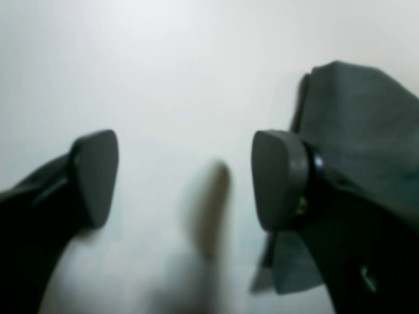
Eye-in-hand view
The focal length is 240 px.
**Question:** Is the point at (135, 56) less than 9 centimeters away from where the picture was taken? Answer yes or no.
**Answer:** no

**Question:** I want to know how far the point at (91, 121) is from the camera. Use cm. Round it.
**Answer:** It's about 11 centimeters away.

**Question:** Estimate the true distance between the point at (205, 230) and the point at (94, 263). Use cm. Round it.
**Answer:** Approximately 6 centimeters.

